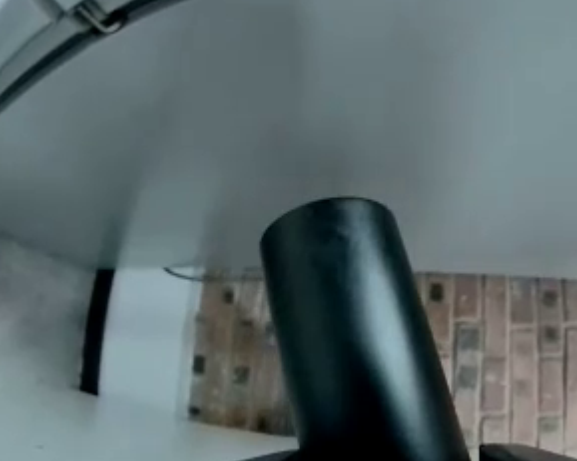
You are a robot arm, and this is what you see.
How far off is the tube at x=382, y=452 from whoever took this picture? The depth is 7.0cm.
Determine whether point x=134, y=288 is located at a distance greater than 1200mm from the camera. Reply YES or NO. NO
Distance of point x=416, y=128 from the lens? It's about 20.1cm away.
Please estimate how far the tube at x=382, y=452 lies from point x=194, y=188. I'd say 32.7cm.
